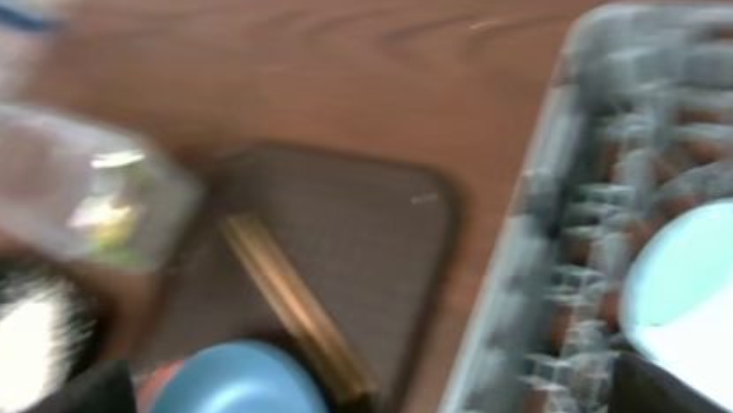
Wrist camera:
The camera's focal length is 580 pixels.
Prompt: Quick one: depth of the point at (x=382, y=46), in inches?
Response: Somewhere near 23.8 in.

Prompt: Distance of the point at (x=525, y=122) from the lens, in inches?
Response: It's about 19.4 in away.

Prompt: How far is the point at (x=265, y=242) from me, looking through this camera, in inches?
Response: Its depth is about 22.4 in.

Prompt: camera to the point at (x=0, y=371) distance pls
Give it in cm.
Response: About 67.2 cm from the camera.

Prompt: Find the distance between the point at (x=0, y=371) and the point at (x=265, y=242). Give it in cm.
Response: Somewhere around 37.6 cm.

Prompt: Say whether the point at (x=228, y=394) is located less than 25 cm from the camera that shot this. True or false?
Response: False.

